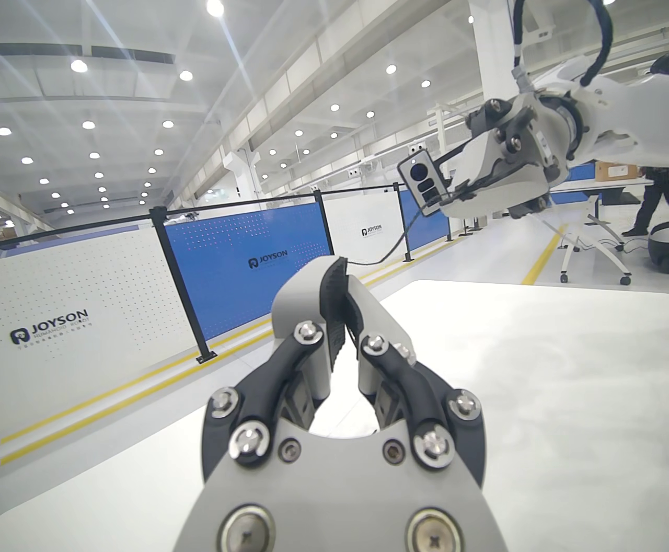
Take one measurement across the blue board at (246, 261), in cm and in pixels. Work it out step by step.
Physical size ≈ 135.1 cm
Opposite edges: (185, 283), (325, 235)
Size in the image = sqrt((325 - 185)^2 + (283 - 235)^2) = 148 px
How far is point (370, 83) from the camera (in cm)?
465.4
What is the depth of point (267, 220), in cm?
223.9
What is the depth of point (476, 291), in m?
0.635
